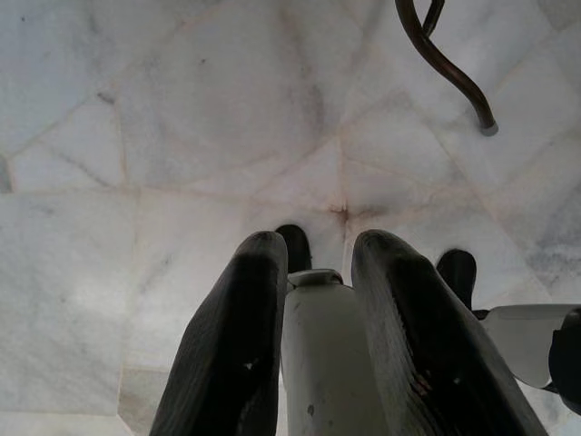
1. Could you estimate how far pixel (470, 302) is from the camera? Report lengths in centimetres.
Depth: 63.5 centimetres.
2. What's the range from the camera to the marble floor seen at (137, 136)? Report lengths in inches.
Estimated at 24.9 inches.
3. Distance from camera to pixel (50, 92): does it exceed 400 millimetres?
Yes
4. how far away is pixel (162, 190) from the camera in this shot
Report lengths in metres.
About 0.633 metres.
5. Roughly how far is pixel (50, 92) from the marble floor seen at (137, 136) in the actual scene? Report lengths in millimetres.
Somewhere around 168 millimetres.
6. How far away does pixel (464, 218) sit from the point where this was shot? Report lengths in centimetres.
The camera is 65.7 centimetres from pixel (464, 218).
